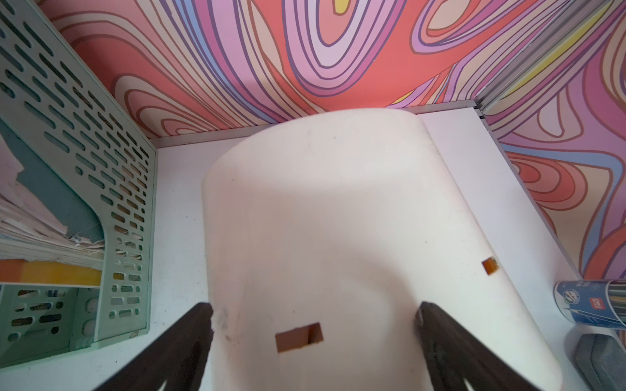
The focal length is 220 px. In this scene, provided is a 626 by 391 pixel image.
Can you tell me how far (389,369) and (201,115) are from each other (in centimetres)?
42.9

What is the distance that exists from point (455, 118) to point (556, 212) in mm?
291

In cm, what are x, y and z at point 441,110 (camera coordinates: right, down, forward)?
(30.6, -18.2, 52.5)

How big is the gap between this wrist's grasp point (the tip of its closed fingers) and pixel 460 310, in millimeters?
65

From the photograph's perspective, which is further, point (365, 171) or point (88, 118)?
point (88, 118)

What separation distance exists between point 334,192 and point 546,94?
631 millimetres

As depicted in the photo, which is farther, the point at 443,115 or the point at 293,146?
the point at 443,115

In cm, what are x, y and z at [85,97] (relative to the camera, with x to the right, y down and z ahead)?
(-23.7, -9.2, 22.6)

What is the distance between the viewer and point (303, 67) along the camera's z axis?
369 millimetres

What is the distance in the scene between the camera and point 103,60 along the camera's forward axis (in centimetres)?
27.9

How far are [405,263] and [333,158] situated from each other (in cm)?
6.4

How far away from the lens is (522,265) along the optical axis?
40.2cm

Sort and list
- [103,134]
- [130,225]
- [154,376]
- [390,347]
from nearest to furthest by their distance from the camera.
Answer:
[154,376]
[390,347]
[103,134]
[130,225]

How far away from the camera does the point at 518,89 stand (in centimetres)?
51.3

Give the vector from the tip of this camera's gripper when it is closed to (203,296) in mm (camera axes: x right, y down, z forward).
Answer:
(-153, 86, 208)

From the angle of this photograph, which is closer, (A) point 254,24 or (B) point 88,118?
(B) point 88,118

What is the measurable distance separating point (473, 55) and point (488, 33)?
4.1 cm

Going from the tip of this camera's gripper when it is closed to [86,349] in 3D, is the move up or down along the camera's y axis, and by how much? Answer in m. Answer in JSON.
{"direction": "down", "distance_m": 0.083}

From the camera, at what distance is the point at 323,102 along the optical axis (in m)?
0.45

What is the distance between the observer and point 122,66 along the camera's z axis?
29.1cm

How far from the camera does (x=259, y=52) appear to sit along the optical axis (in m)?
0.33

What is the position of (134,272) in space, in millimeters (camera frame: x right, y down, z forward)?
(-222, 93, 270)

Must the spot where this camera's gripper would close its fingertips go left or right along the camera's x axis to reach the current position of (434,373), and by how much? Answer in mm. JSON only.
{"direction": "right", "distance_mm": 46}

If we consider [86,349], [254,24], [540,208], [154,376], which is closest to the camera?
[154,376]

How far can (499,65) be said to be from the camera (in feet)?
1.63

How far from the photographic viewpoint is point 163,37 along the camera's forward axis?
0.910ft

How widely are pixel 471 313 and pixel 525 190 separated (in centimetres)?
55.9
